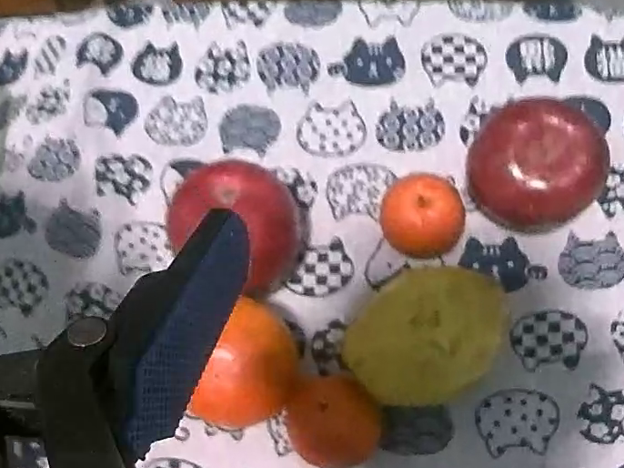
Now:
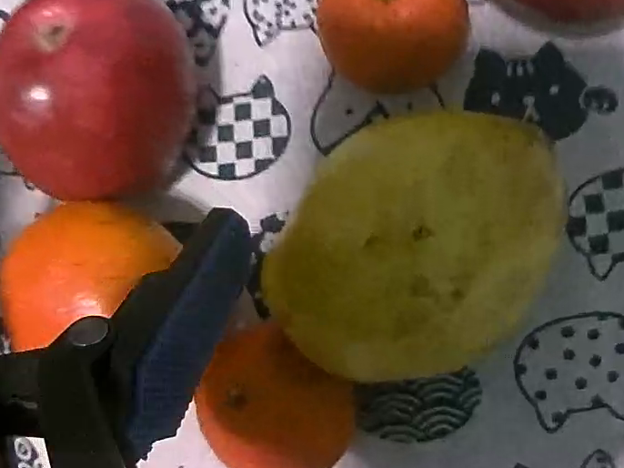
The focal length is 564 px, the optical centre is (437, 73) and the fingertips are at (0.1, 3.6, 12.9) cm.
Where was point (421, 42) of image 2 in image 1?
[438, 231]
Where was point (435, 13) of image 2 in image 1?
[448, 216]
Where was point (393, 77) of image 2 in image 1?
[420, 250]
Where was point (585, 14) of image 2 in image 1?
[529, 224]
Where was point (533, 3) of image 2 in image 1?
[502, 215]
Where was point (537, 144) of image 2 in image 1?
[498, 288]
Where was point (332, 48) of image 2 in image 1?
[388, 231]
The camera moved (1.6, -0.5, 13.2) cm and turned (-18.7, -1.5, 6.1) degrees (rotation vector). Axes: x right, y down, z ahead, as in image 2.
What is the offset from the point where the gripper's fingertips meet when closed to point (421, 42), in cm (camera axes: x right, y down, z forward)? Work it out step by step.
In image 1: (438, 231)
Lens distortion: small
With the camera's turn undone = (438, 231) rotated by (18.7, 1.5, -6.1) degrees = (459, 42)
Shift in x = 459 - 421 = 38 px
Pixels from centre = 459 - 437 = 22 px
Depth = (focal length · move right - pixels from centre · move ahead) / shift = (564 · 1.6 - 22 · 13.2) / 38 = (902.4 - 290.4) / 38 = 612 / 38 = 16.1 cm
Right of the camera = (x - centre x) · depth / focal length = (421 - 437) · 16.1 / 564 = -0.5 cm
Down from the camera = (y - centre y) · depth / focal length = (42 - 73) · 16.1 / 564 = -0.9 cm
From the fingertips = (right, down, depth) - fingertips = (-0.5, -0.9, 16.1) - (0.1, 3.6, 12.9) = (-0.6, -4.5, 3.2) cm
Between the fingers? no
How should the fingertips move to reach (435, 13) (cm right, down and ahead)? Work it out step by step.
In image 1: (448, 216)
Lens distortion: small
With the camera's turn undone = (448, 216) rotated by (18.7, 1.5, -6.1) degrees = (467, 27)
Shift in x = 467 - 435 = 32 px
Pixels from centre = 467 - 437 = 30 px
Depth = (focal length · move right - pixels from centre · move ahead) / shift = (564 · 1.6 - 30 · 13.2) / 32 = (902.4 - 396) / 32 = 506.4 / 32 = 15.8 cm
Right of the camera = (x - centre x) · depth / focal length = (435 - 437) · 15.8 / 564 = -0.1 cm
Down from the camera = (y - centre y) · depth / focal length = (13 - 73) · 15.8 / 564 = -1.7 cm
From the fingertips = (right, down, depth) - fingertips = (-0.1, -1.7, 15.8) - (0.1, 3.6, 12.9) = (-0.2, -5.3, 2.9) cm
Between the fingers? no
